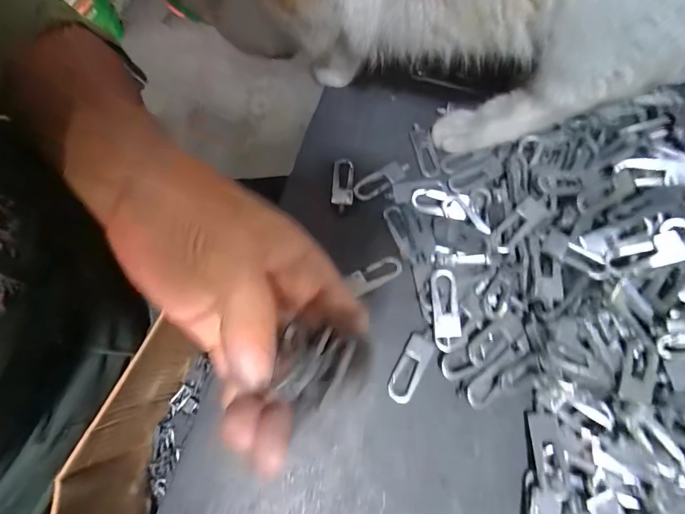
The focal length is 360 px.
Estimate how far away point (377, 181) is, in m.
0.248
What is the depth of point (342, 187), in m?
0.252
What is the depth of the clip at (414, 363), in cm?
20.7
